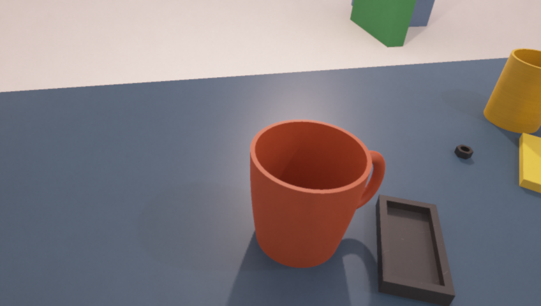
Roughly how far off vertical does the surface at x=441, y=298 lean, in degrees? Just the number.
0
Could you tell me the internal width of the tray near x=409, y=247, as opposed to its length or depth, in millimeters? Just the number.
39
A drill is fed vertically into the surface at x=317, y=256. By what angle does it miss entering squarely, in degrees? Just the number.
81
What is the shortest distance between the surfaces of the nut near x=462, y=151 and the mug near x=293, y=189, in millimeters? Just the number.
164
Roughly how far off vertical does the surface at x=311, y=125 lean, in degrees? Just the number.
2
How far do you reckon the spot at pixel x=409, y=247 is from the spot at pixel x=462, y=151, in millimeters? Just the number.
174
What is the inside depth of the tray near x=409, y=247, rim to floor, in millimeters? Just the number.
8
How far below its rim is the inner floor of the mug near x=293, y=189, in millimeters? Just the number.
84
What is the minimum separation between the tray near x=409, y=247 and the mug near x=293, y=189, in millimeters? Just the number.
16
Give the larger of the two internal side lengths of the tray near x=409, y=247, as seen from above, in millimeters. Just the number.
84
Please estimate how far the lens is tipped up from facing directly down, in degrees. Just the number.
53
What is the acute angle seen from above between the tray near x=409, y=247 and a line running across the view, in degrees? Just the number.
79
